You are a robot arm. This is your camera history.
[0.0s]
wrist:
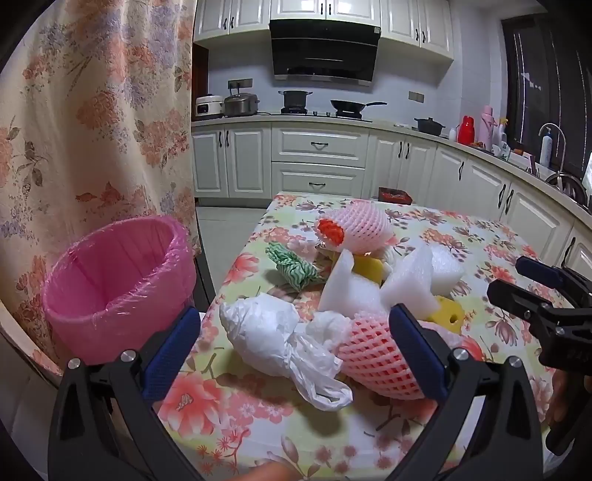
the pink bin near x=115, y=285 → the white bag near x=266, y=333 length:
35.1 cm.
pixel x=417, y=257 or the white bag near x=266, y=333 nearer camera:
The white bag near x=266, y=333.
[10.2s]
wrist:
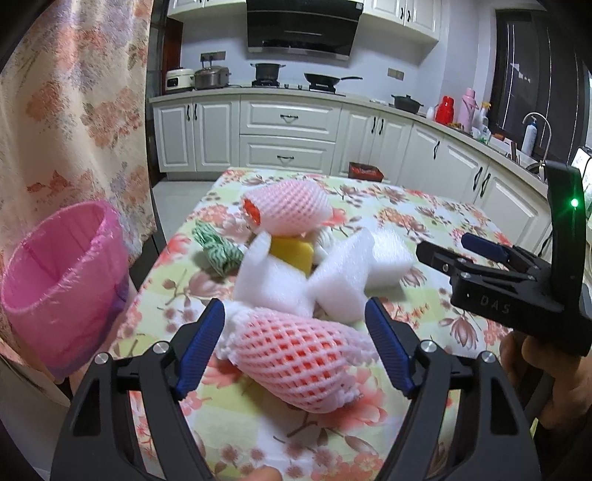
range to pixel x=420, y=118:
128.1 cm.
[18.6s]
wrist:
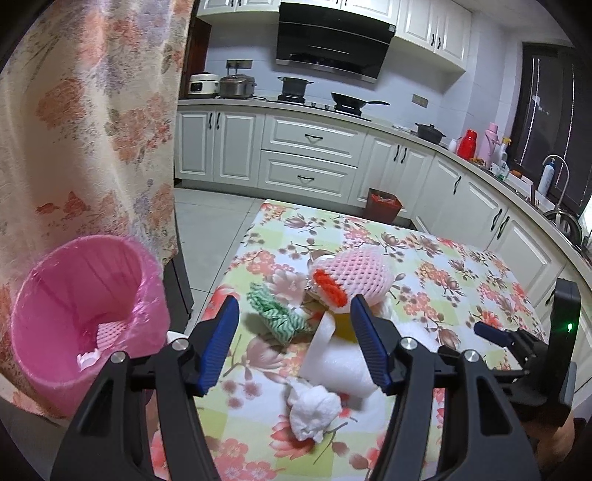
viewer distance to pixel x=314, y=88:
169.4 cm.
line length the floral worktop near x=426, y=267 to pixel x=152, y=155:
65.2 cm.
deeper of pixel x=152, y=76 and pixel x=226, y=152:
Pixel x=226, y=152.
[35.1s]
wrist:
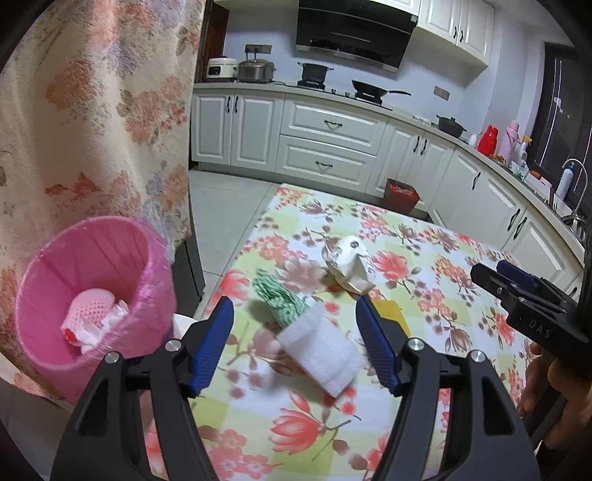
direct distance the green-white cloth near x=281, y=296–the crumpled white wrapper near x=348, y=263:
10.3 cm.
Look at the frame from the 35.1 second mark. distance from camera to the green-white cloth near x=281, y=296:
25.4 cm.
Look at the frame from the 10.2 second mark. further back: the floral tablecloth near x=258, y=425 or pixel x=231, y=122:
Pixel x=231, y=122.
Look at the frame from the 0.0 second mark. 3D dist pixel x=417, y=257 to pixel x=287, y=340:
17.5 cm.
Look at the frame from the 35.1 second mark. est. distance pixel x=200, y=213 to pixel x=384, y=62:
189.9 cm.
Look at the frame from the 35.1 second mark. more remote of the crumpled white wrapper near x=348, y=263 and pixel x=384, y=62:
Pixel x=384, y=62.
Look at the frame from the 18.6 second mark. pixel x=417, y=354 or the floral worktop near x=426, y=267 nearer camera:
Pixel x=417, y=354.
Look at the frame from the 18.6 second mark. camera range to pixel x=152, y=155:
41.6 cm.
